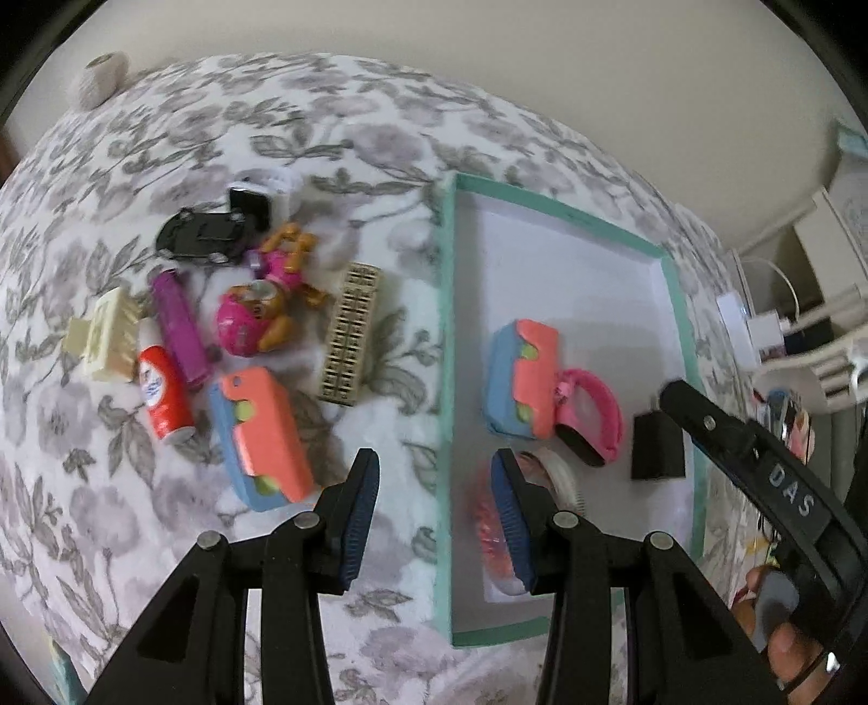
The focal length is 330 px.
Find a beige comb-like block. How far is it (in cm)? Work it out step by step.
Position in the image: (350, 333)
Edges: (328, 330), (367, 337)
Size in the image = sqrt((367 - 328)**2 + (337 - 330)**2) = 40 px
True size ~ 2.1 cm
Depth = focal length * true size / size in the image = 330 * 2.1 / 40 = 17.3 cm
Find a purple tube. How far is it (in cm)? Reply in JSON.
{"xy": [179, 325], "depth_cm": 15.0}
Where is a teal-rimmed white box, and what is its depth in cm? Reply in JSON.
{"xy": [446, 325], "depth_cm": 17.9}
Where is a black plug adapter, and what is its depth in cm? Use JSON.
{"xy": [657, 448], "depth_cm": 19.3}
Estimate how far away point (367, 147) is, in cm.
22.9
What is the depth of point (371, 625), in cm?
14.6
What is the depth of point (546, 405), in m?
0.183
